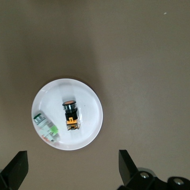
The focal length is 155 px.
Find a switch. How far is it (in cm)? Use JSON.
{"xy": [70, 114], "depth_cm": 37.2}
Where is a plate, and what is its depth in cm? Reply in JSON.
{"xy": [90, 102], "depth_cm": 39.4}
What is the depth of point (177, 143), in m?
0.378
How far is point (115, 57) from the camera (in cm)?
37.9
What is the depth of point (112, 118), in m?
0.394
